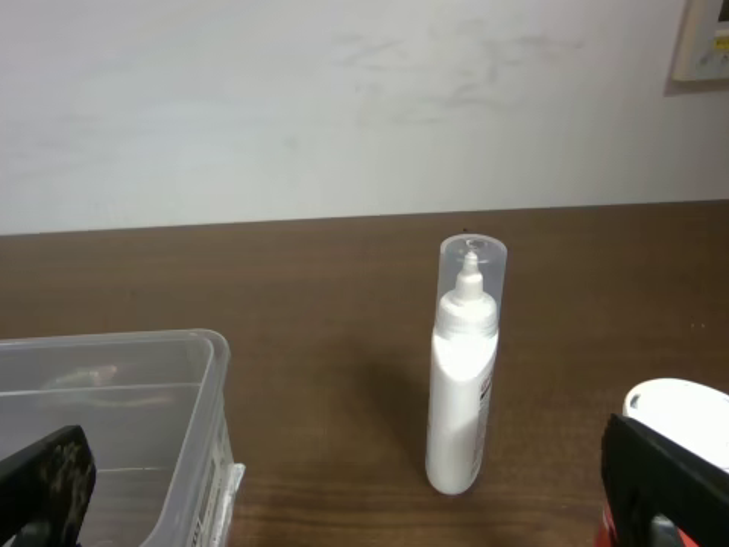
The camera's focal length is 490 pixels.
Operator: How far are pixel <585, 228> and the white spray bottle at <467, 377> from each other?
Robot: 411 mm
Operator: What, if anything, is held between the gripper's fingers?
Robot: The gripper's fingers are spread apart, and nothing is held between them.
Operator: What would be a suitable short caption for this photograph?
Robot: Tabletop with bottle and plastic container
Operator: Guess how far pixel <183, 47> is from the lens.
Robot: 529 mm
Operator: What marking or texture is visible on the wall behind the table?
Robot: The wall bears faint grey smudges and scuff marks.
